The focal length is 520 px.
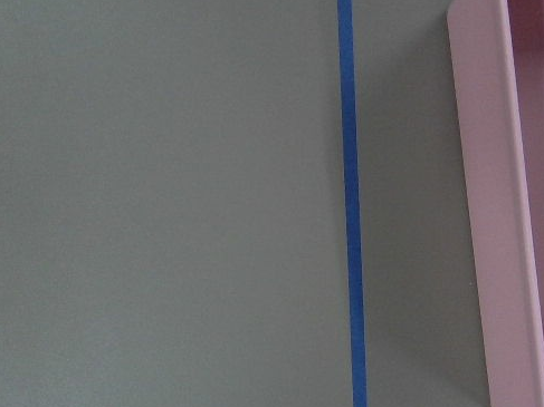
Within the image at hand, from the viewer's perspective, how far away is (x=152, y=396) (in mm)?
374

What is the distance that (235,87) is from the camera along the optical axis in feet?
1.232

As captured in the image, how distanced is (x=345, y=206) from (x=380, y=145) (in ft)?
0.166

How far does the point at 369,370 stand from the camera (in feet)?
1.228

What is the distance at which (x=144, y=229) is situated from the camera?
375mm

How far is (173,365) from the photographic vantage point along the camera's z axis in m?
0.375

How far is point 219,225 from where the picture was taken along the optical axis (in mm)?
375

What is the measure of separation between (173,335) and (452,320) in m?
0.204

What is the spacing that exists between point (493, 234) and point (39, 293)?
0.315 m

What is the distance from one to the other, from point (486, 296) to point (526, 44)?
18.2 cm

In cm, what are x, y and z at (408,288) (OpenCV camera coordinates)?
(9.9, 6.2, 37.5)

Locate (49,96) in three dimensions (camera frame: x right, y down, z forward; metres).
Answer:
(-0.157, -0.076, 0.375)

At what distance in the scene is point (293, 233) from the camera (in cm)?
37.5

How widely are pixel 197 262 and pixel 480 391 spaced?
229mm

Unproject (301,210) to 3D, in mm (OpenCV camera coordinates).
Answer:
(21, 5, 375)

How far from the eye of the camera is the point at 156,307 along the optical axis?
1.231 feet

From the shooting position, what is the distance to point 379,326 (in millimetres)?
375

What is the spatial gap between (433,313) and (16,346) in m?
0.304
